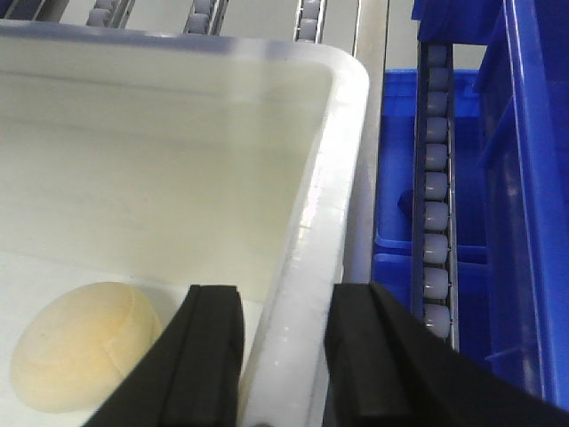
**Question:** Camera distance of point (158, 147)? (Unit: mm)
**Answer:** Point (158, 147) sits about 218mm away.

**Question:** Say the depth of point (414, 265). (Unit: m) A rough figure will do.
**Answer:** About 0.41m.

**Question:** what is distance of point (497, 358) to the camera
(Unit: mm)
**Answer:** 263mm or so.

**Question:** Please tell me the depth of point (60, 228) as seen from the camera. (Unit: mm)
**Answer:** Maybe 321mm.

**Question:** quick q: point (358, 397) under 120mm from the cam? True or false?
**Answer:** True

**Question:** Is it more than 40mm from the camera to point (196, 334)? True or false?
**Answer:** True

